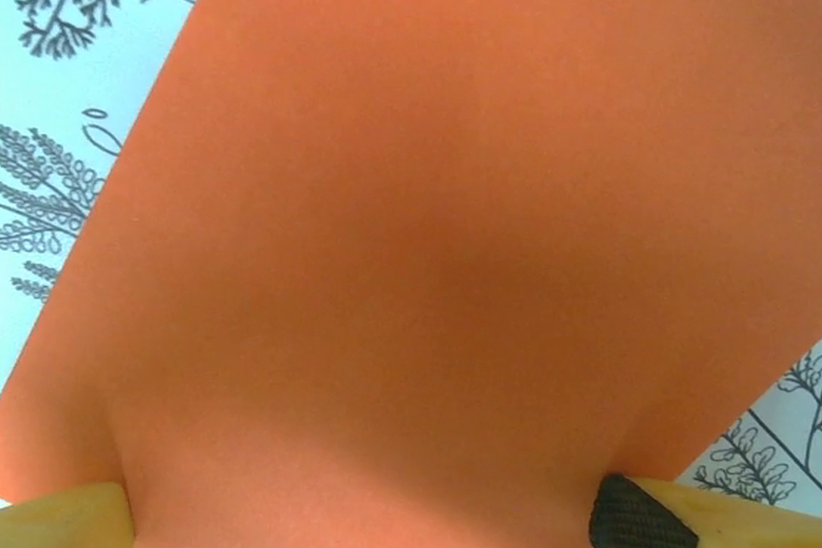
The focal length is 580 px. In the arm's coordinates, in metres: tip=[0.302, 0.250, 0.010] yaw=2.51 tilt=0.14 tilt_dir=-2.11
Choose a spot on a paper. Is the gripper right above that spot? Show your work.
Paper: at (402, 229)
Where the gripper would land: (369, 506)
Offset right in the picture ≈ 0.005 m
Offset up in the picture ≈ 0.046 m
Picture right, in the arm's axes = (cos(yaw), sin(yaw)) = (cos(2.51), sin(2.51)) = (-0.807, 0.590)
Picture up, in the arm's axes = (-sin(yaw), cos(yaw)) = (-0.590, -0.807)
Move = offset right · picture right + offset up · picture up = 0.005 · (-0.807, 0.590) + 0.046 · (-0.590, -0.807) = (-0.031, -0.034) m
New position = tip + move = (0.302, 0.250) + (-0.031, -0.034) = (0.271, 0.216) m
Distance to move = √((-0.031)² + (-0.034)²) = 0.046 m
Lined up (within 0.02 m)? 0.046 ≥ 0.02, so no
